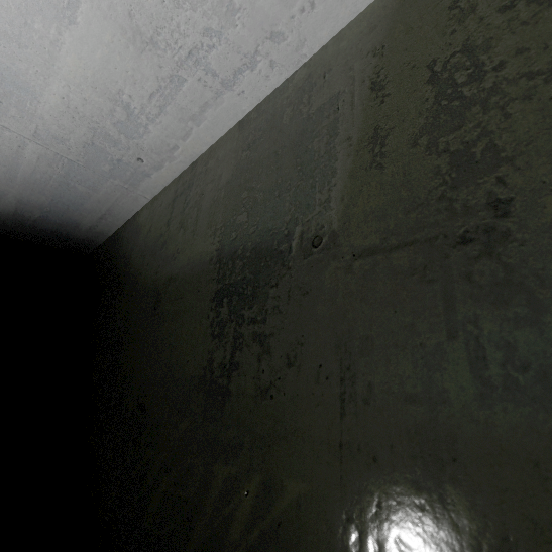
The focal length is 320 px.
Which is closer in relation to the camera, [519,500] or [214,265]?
[519,500]

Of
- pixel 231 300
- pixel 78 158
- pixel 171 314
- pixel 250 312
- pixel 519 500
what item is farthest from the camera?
pixel 78 158

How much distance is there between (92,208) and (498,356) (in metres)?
2.80

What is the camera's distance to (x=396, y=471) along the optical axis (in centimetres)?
61

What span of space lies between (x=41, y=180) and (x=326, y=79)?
210 centimetres

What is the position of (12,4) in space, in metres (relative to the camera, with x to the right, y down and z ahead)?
(-1.04, -1.07, 1.30)

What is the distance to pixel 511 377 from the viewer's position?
536mm

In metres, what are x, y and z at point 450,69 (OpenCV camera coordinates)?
(0.45, -0.54, 0.84)

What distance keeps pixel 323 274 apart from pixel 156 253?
1.31 m

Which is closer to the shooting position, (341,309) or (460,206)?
(460,206)

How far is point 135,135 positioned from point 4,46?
2.00 ft

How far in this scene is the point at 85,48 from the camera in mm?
1434

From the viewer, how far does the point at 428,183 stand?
2.53 feet

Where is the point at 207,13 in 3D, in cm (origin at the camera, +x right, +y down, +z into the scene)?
(-27, -103, 128)

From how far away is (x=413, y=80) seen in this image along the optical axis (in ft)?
3.01

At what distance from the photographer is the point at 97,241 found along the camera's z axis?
306 cm

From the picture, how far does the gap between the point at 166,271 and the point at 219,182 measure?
553mm

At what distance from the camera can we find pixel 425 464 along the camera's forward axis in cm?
58

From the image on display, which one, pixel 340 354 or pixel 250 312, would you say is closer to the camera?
pixel 340 354

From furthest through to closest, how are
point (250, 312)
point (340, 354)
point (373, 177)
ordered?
1. point (250, 312)
2. point (373, 177)
3. point (340, 354)

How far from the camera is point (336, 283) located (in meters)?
0.87

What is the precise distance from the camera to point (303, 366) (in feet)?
2.82

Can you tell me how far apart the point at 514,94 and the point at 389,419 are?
29.2 inches
